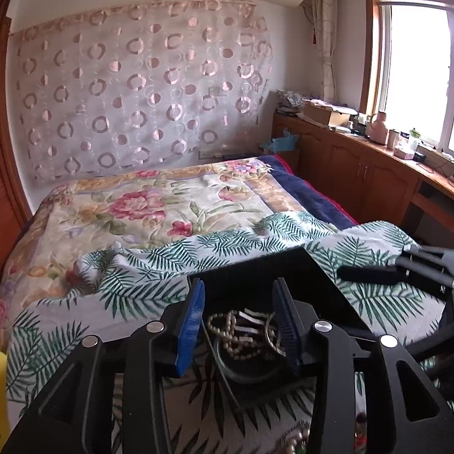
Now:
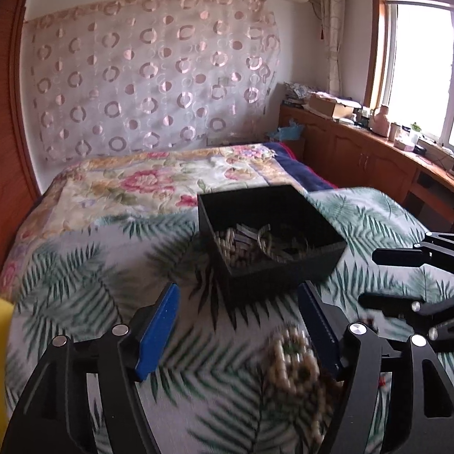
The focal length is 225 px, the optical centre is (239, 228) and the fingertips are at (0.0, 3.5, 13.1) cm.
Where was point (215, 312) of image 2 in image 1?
[221, 418]
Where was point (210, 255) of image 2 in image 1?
[208, 349]
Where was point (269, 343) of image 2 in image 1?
[280, 445]
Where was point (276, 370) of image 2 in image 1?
out of view
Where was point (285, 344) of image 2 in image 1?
[297, 446]
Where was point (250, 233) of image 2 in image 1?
[256, 319]
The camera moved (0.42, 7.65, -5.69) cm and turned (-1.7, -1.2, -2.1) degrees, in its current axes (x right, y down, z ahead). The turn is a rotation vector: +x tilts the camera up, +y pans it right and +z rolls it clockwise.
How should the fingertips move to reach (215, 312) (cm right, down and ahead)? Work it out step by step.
In image 1: (221, 418)
Lens distortion: too large to triangulate
Estimated depth ≈ 20.2 cm
Right of the camera ≈ -2.3 cm
Down from the camera ≈ 8.0 cm
From the fingertips = (right, down, depth) - fingertips = (-2.3, 8.0, 20.2) - (0.0, 3.5, 13.1) = (-2.3, 4.5, 7.1) cm
Between the fingers? no
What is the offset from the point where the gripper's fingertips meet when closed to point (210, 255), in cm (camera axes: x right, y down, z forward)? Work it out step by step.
In image 1: (208, 349)
Lens distortion: too large to triangulate
Estimated depth ≈ 24.8 cm
Right of the camera = (x - centre x) * depth / focal length = (210 - 239) * 24.8 / 225 = -3.2 cm
Down from the camera = (y - centre y) * depth / focal length = (255 - 228) * 24.8 / 225 = 3.0 cm
From the fingertips = (right, down, depth) - fingertips = (-3.2, 3.0, 24.8) - (0.0, 3.5, 13.1) = (-3.2, -0.5, 11.7) cm
Between the fingers? no
